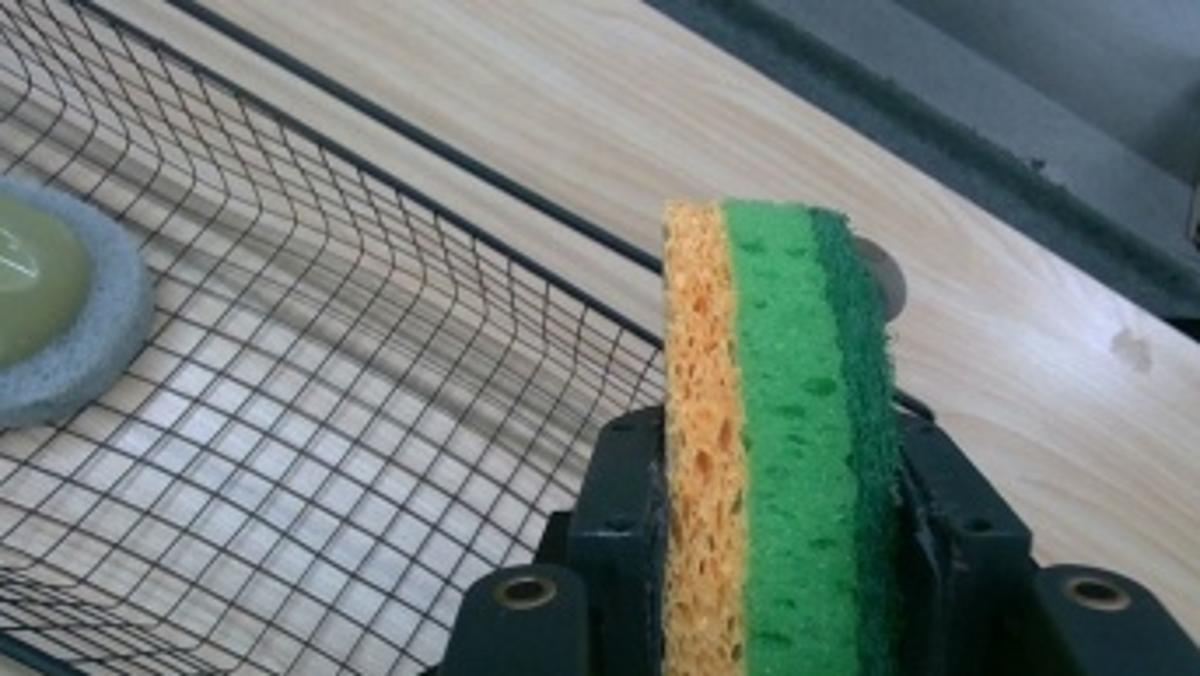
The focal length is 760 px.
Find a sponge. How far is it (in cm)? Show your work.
Position in the image: (781, 446)
Opposite edges: (673, 507), (890, 507)
Apparent size = 890 - 673 = 217 px
Real size ≈ 2.4 cm
Depth = focal length × real size / apparent size = 760 × 2.4 / 217 = 8.4 cm
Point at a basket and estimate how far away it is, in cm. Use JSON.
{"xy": [232, 534], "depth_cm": 24.4}
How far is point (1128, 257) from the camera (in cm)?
132.7
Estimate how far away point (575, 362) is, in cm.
27.7
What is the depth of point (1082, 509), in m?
0.34
